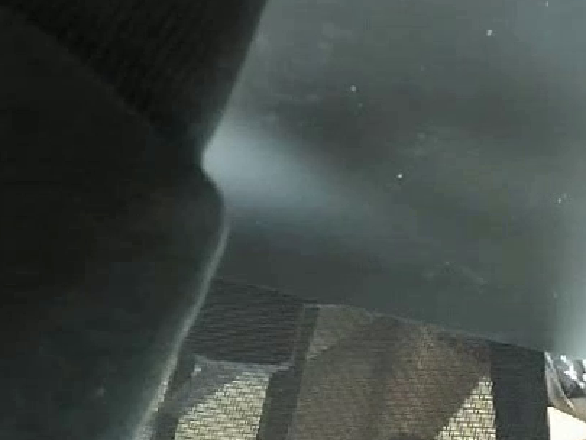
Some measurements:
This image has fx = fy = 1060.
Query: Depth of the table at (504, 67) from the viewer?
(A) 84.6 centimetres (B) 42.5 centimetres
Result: (B) 42.5 centimetres
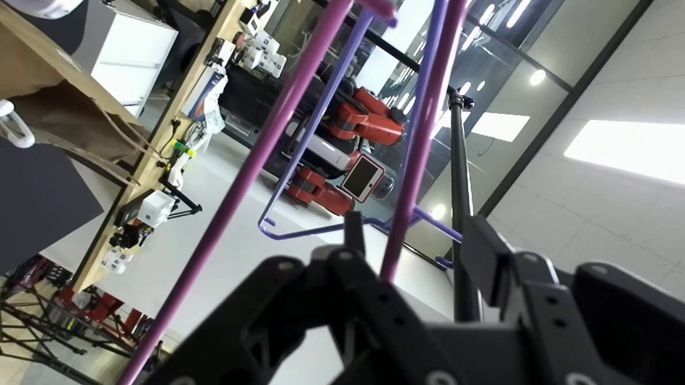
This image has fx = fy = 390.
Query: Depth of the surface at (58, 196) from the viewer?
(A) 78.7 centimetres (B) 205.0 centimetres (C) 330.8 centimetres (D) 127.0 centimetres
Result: (A) 78.7 centimetres
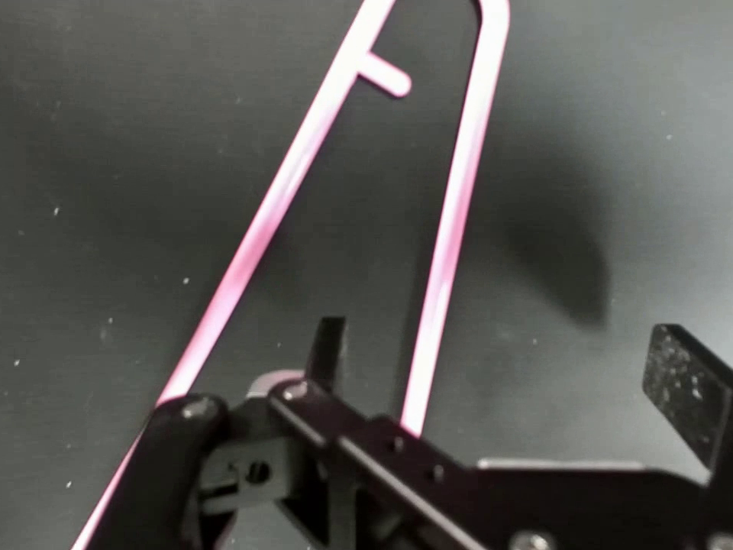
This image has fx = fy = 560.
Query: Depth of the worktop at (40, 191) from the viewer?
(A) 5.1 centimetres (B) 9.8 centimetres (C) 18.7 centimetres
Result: (C) 18.7 centimetres
